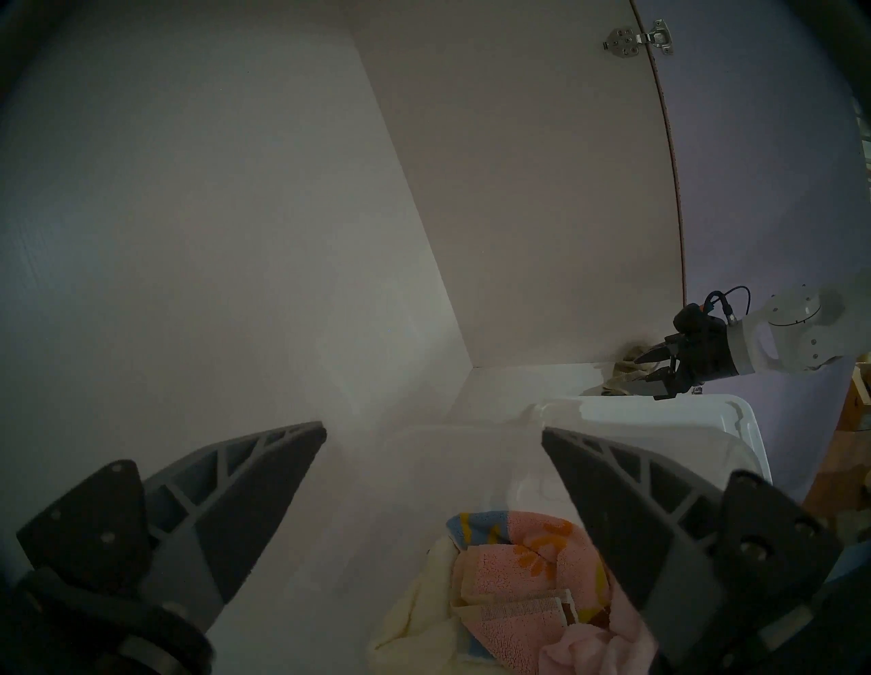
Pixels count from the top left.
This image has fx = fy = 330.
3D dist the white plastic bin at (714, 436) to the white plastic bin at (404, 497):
0.392m
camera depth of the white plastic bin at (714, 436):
0.275m
